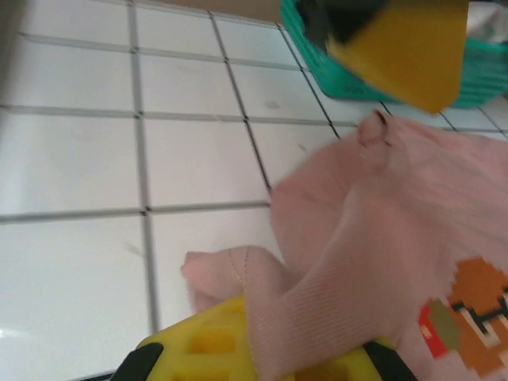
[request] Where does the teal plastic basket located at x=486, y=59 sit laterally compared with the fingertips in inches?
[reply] Right by 10.6 inches.
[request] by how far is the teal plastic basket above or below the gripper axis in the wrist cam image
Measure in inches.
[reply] Up by 2.0 inches.
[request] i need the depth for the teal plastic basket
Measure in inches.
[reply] About 14.3 inches.
